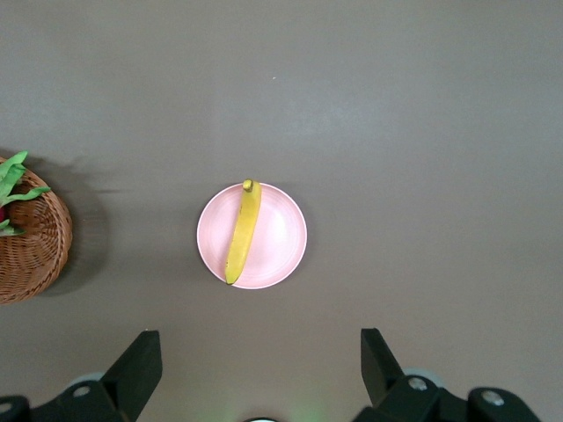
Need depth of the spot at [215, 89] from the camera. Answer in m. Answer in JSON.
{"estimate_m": 0.599}
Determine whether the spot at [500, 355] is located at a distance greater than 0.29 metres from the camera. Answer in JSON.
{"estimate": true}
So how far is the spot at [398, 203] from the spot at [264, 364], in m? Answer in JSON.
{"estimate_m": 0.414}
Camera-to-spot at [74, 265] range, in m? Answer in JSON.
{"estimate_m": 0.628}
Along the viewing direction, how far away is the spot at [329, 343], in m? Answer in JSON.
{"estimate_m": 0.684}
